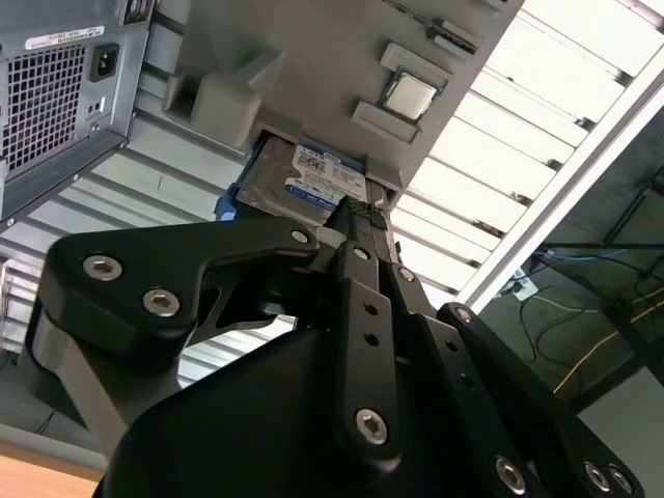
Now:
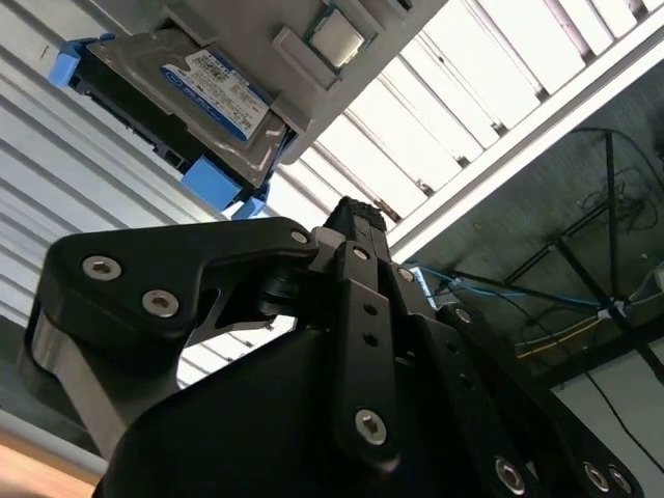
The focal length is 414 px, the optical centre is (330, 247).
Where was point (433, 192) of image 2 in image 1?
[531, 201]
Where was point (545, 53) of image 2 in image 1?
[618, 41]
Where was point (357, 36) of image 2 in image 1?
[428, 88]
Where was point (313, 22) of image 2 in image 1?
[384, 88]
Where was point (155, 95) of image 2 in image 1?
[296, 218]
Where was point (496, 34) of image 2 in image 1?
[561, 41]
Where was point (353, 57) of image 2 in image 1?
[428, 107]
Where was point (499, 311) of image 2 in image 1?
[605, 273]
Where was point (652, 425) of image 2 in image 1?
out of view
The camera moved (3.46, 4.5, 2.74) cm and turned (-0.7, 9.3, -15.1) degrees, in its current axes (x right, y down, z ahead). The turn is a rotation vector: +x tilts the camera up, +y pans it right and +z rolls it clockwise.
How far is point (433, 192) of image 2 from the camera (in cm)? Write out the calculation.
Same point in image 1: (531, 201)
Lens distortion: small
With the camera's turn undone = (531, 201) rotated by (0.7, -9.3, 15.1) degrees = (459, 241)
Shift in y = 241 - 192 = 49 px
Pixels from centre = 241 - 247 = -6 px
Depth = (focal length * move down - pixels from centre * move ahead) / shift = (414 * 4.5 - (-6) * 2.74) / 49 = (1863 - (-16.44)) / 49 = 1879.44 / 49 = 38.4 cm
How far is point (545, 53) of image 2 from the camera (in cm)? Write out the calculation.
Same point in image 1: (618, 41)
Lens distortion: small
With the camera's turn undone = (618, 41) rotated by (0.7, -9.3, 15.1) degrees = (568, 122)
Shift in y = 122 - 53 = 69 px
Pixels from centre = 122 - 247 = -125 px
Depth = (focal length * move down - pixels from centre * move ahead) / shift = (414 * 4.5 - (-125) * 2.74) / 69 = (1863 - (-342.5)) / 69 = 2205.5 / 69 = 32.0 cm
